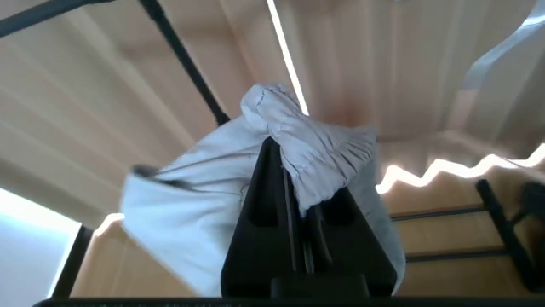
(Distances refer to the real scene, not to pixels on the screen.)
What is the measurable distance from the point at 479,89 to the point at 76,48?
1099 millimetres

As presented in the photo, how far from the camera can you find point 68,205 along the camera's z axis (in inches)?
54.38

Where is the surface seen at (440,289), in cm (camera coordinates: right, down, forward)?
(60.1, 47.4, 96.1)

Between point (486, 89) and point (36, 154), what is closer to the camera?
point (486, 89)

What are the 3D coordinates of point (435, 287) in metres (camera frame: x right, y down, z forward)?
(0.589, 0.473, 0.971)

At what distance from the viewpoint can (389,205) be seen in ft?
3.842

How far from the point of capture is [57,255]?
142.5cm

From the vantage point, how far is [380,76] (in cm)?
75.2

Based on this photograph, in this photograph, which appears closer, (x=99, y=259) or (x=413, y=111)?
(x=413, y=111)

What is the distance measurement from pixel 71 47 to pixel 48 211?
1106 mm

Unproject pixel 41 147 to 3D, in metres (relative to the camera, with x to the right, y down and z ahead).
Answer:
(-0.848, -0.029, 1.010)

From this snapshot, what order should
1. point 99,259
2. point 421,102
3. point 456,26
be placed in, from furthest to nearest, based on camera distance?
point 99,259, point 421,102, point 456,26

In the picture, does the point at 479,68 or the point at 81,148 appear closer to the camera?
the point at 479,68

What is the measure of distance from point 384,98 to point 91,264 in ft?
5.548

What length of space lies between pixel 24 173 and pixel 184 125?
81.1 cm

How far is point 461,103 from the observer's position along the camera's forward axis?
0.838 metres

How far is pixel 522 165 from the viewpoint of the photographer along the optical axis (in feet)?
3.453

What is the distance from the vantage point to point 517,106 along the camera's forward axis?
84.4 centimetres

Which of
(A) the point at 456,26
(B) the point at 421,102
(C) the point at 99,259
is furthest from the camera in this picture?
(C) the point at 99,259

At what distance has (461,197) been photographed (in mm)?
1103

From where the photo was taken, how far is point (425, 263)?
1019mm

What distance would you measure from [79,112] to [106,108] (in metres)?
0.092

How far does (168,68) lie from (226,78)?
0.156 m
